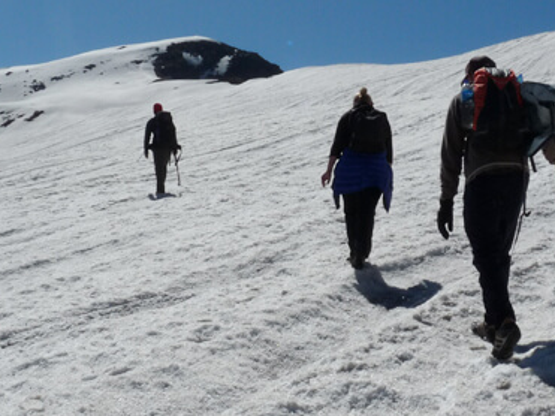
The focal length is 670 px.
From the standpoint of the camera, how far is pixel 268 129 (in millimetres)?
20047

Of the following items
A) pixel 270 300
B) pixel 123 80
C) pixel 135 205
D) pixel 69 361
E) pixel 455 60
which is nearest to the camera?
pixel 69 361

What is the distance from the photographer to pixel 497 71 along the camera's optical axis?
151 inches

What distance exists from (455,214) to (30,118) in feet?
141

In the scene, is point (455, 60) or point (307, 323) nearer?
point (307, 323)

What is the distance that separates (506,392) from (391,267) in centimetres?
285

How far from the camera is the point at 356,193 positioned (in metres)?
6.21

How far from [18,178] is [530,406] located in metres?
16.6

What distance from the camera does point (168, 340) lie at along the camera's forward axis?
185 inches

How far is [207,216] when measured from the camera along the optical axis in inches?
395

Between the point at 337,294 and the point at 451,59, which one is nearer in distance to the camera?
the point at 337,294

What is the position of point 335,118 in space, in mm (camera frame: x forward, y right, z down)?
(19800, 1760, -2645)

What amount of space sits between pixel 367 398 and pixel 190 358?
127cm

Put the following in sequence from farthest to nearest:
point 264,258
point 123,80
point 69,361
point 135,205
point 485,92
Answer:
point 123,80
point 135,205
point 264,258
point 69,361
point 485,92

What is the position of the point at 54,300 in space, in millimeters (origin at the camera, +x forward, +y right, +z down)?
(6352, -2020, 846)

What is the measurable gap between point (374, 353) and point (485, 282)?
832 millimetres

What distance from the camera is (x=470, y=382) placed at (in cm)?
366

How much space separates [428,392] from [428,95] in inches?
746

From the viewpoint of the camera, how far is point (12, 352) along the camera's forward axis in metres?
5.04

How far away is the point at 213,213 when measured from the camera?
402 inches

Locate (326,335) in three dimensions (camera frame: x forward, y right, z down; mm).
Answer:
(4686, 354, 905)

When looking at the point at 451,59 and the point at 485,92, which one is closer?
the point at 485,92

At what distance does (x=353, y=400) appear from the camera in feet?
11.8
